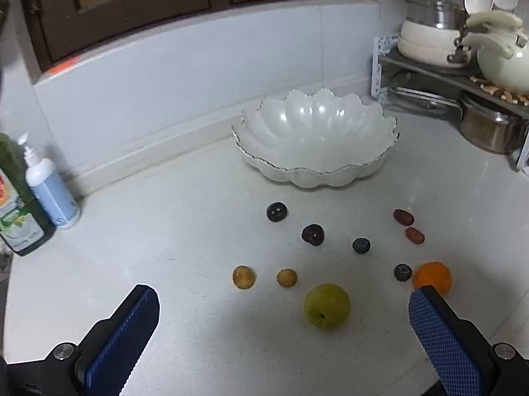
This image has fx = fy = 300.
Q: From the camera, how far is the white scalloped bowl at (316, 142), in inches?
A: I'd say 22.5 inches.
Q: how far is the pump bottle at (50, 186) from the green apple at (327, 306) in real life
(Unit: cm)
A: roughly 46.3 centimetres
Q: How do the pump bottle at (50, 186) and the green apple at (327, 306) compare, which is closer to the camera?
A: Should be the green apple.
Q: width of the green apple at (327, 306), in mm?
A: Close to 49 millimetres.
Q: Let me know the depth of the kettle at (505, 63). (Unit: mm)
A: Maybe 408 millimetres.
